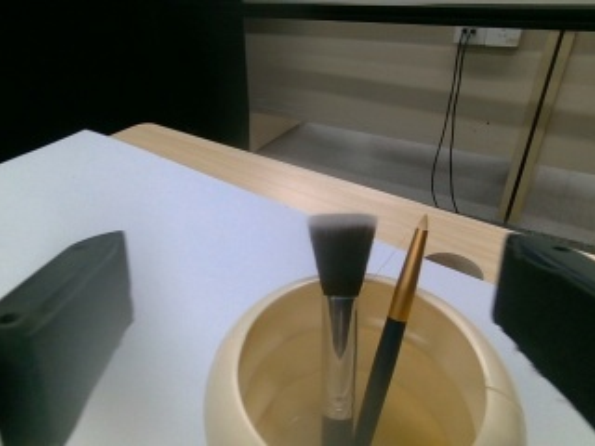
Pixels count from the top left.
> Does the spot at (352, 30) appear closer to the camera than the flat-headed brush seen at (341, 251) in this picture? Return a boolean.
False
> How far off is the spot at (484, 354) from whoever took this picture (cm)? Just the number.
13.3
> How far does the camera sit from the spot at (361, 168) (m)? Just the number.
1.782
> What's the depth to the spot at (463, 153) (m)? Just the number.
1.423
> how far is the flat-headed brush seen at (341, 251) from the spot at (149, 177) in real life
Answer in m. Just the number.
0.363
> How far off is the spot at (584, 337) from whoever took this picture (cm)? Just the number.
7.1
